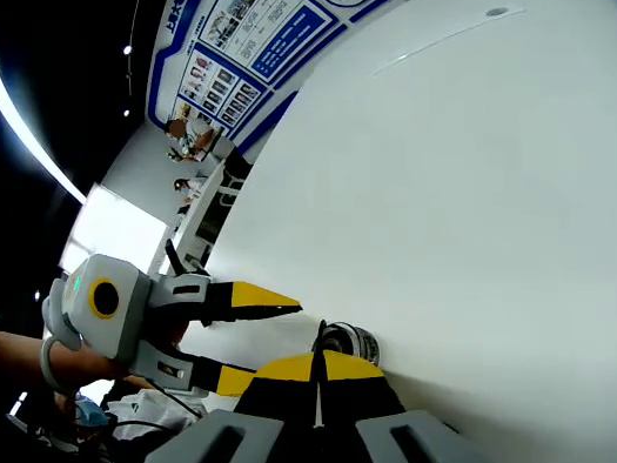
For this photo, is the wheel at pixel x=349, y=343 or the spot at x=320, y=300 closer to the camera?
wheel at pixel x=349, y=343
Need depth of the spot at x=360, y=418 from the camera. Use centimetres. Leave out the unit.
5.4
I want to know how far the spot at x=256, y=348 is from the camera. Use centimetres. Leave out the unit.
23.7
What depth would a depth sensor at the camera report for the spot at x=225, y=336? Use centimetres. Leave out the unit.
31.0
